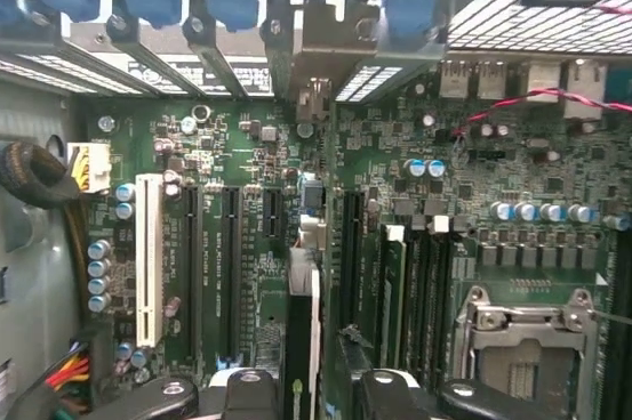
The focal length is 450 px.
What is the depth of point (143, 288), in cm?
22.3
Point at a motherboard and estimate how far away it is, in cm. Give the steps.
Location: (457, 229)
Edges: (90, 291), (615, 237)
Size in the image = √((615 - 90)² + (291 - 237)²) = 528 px
True size ≈ 27.2 cm
Depth = focal length · true size / size in the image = 450 · 27.2 / 528 = 23.2 cm
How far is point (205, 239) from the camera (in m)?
0.232
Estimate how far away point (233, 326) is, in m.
0.235
